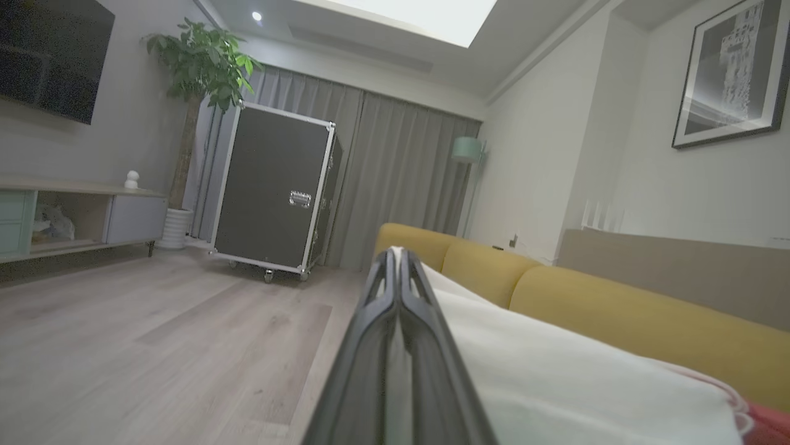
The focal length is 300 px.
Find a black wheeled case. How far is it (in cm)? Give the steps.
Pixel: (271, 191)
Endpoints: (260, 266), (294, 113)
Size in the image = √((294 − 260)² + (266 − 113)²) = 157 px
True size ≈ 116.9 cm
Distance from the camera = focal length × true size ÷ size in the image = 300 × 116.9 ÷ 157 = 223.4 cm
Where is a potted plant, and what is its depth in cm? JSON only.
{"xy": [203, 62], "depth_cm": 233.7}
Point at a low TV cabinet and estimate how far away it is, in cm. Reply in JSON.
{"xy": [74, 211], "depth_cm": 174.7}
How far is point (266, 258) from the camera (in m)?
2.279
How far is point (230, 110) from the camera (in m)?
3.201
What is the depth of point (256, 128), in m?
2.198
